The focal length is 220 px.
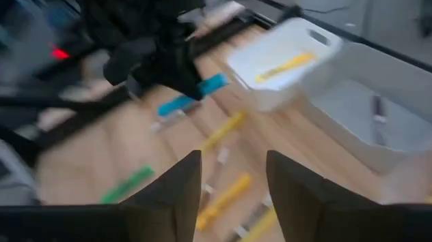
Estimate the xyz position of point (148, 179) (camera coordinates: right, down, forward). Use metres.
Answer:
(-0.137, 0.119, 0.447)

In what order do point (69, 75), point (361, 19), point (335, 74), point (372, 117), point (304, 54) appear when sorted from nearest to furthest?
point (372, 117) < point (335, 74) < point (304, 54) < point (69, 75) < point (361, 19)

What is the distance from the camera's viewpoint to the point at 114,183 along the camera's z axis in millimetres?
467

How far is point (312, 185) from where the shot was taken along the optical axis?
0.07m

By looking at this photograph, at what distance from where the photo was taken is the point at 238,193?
374 millimetres

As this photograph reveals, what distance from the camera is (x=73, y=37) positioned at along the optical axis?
80.8cm

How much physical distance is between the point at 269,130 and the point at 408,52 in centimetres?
161.3

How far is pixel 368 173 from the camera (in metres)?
0.34

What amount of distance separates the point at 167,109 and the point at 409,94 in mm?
382

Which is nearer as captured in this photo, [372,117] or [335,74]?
[372,117]

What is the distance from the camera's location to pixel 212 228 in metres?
0.35

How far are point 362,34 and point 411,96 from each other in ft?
5.48

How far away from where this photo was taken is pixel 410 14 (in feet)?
5.40

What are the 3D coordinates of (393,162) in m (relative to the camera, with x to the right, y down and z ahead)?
(0.234, 0.055, 0.289)

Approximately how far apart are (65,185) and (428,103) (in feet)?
2.36

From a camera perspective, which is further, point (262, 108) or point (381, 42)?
point (381, 42)

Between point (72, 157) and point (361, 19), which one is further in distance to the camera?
point (361, 19)

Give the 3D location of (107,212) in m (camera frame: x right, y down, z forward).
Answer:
(-0.017, 0.014, 0.034)

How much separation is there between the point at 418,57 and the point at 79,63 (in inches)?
74.70

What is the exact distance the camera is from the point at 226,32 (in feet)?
2.18

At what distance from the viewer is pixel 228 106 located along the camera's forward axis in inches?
19.82

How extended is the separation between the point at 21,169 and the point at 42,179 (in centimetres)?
5.0

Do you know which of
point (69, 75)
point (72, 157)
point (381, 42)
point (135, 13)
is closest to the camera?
point (135, 13)
